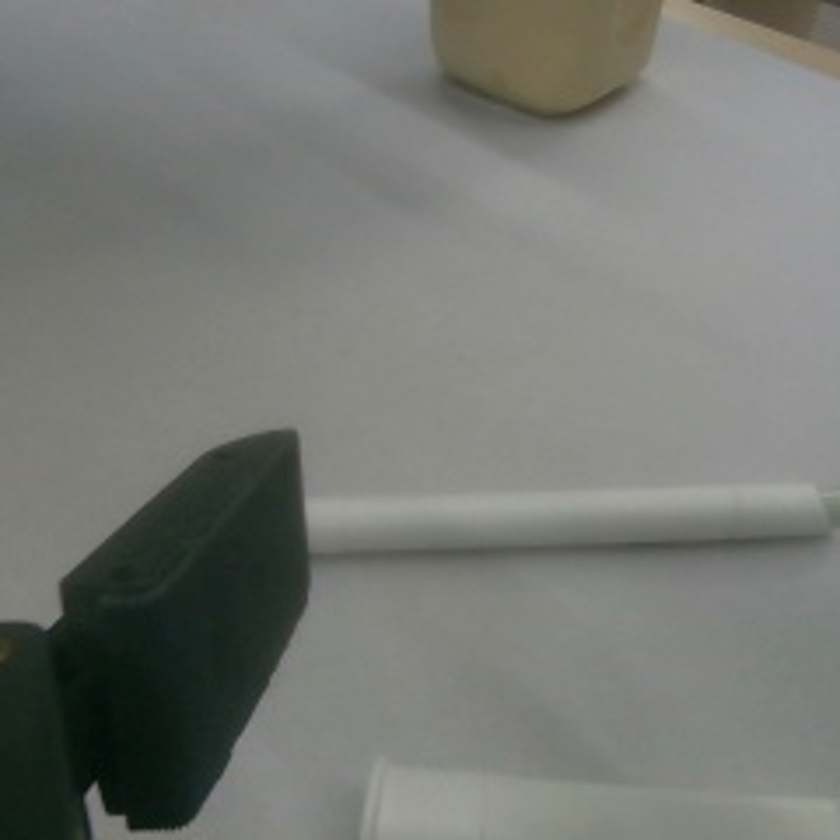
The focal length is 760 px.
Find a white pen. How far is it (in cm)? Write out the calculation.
Position in the image: (565, 516)
Edge pixels: (575, 490), (576, 546)
Size in the image = sqrt((576 - 575)^2 + (546 - 490)^2) = 56 px
Real size: about 1.3 cm
Depth = focal length * real size / size in the image = 760 * 1.3 / 56 = 17.6 cm
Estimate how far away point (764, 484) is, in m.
0.199
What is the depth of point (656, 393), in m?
0.218
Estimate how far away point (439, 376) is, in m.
0.218
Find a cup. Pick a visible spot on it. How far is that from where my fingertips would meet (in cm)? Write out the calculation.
Where the fingertips would meet: at (577, 464), depth: about 11.2 cm
Cup: at (540, 43), depth: about 30.4 cm
Ahead = object depth - fingertip depth = 30.4 - 11.2 = 19.2 cm
Right of the fingertips: about 0.1 cm
Down from the fingertips: about -15.7 cm
Total distance = sqrt(ahead^2 + right^2 + down^2) = sqrt(19.2^2 + 0.1^2 + (-15.7)^2) = 24.8 cm
